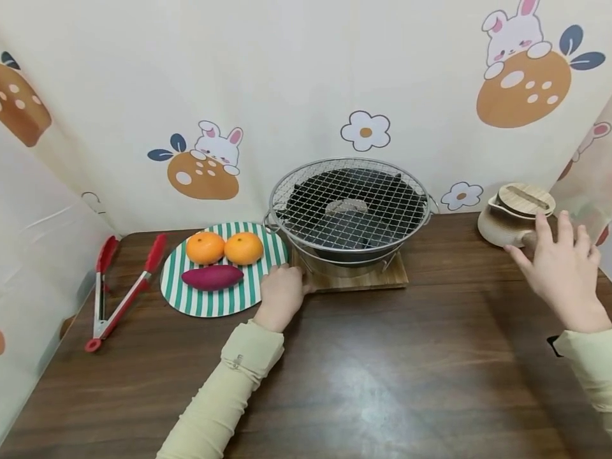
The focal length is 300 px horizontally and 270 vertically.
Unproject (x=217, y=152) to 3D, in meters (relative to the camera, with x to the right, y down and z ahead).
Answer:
(-0.151, -0.148, 0.526)

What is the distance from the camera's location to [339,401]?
1.401 feet

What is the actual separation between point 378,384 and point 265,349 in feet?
0.636

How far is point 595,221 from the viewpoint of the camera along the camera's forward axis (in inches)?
20.98

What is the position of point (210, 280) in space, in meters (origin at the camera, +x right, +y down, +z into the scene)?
(-0.171, 0.102, 0.550)

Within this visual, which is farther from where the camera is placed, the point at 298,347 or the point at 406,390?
the point at 298,347

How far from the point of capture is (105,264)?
0.619 m

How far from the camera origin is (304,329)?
0.515m

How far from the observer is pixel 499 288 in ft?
1.739

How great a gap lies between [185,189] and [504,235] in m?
0.640

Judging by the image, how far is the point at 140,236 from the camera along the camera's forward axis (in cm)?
71.0

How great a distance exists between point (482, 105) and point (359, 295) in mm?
422

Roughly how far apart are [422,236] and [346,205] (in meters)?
0.256

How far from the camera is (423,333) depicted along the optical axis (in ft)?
1.591

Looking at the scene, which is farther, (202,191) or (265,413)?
(202,191)

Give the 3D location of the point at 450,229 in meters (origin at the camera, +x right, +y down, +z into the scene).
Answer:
(0.327, -0.001, 0.645)

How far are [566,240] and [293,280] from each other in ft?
1.301

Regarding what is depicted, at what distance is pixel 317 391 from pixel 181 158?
1.606 feet

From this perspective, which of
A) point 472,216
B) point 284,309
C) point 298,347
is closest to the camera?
point 284,309

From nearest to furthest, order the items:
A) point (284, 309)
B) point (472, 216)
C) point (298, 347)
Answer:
point (284, 309)
point (298, 347)
point (472, 216)

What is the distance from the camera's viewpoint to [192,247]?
1.964ft

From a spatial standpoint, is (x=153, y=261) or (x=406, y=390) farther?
(x=153, y=261)

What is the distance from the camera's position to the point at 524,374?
0.429 metres
